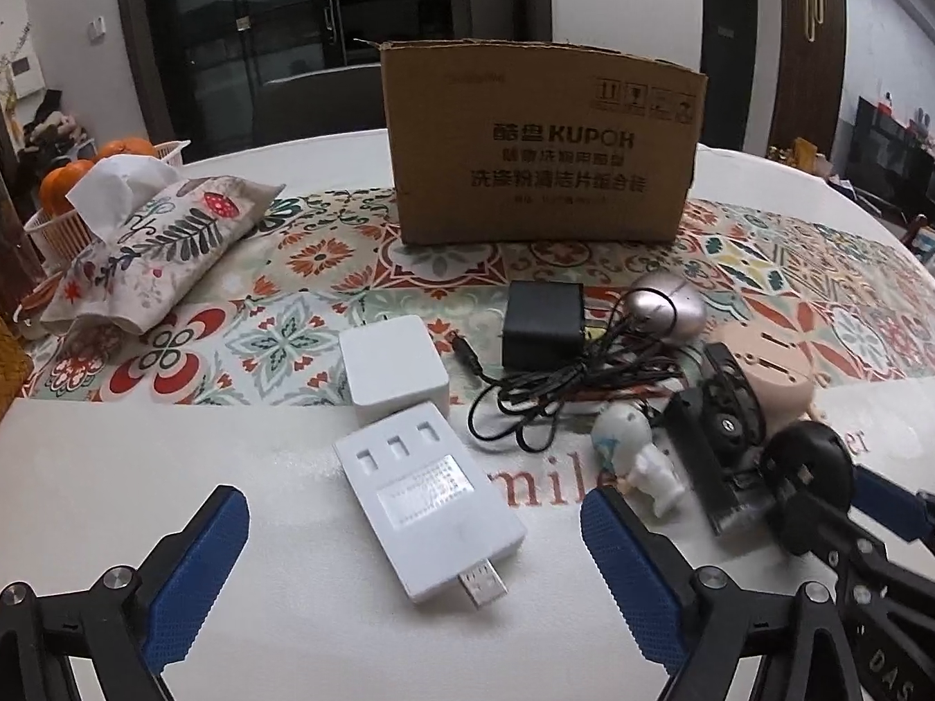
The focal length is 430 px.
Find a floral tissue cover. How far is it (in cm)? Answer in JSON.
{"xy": [132, 280], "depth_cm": 23.5}
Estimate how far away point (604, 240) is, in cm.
30.1
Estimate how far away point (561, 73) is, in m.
0.21
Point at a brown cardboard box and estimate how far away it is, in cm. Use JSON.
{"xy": [513, 142], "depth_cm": 24.4}
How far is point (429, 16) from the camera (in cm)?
126.5
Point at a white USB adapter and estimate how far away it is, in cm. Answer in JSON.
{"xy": [440, 521], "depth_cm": 14.4}
